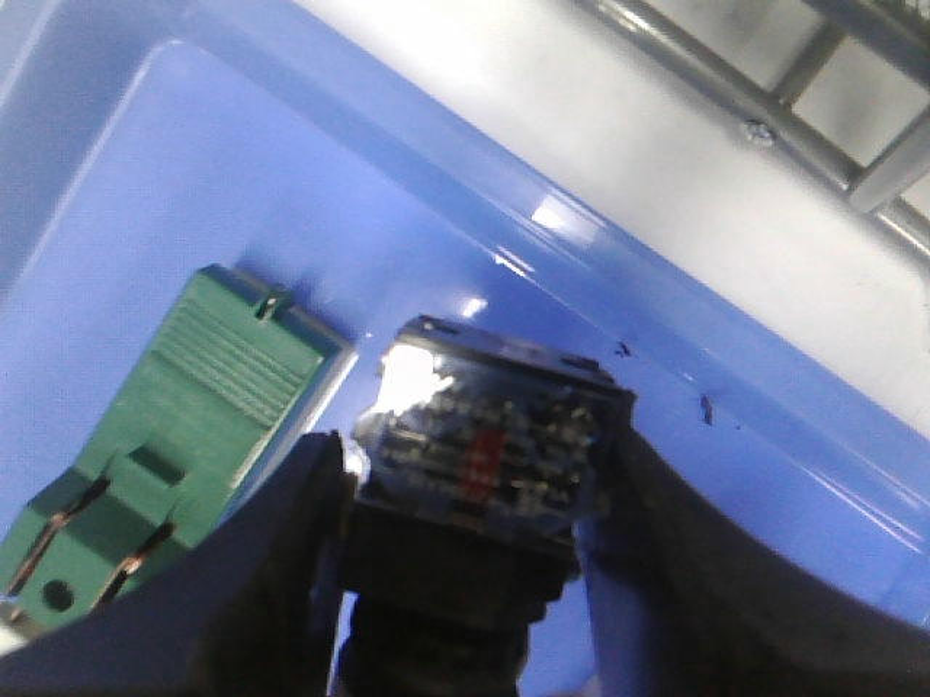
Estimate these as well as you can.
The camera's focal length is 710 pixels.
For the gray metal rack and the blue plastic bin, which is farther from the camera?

The blue plastic bin.

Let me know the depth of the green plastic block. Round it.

About 0.19m.

